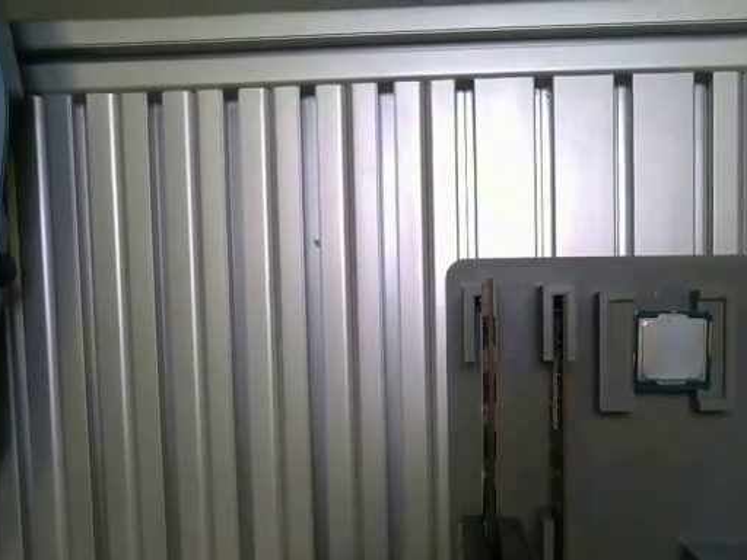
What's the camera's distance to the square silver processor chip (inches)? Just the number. 10.6
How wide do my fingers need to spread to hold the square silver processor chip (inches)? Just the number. 1.3
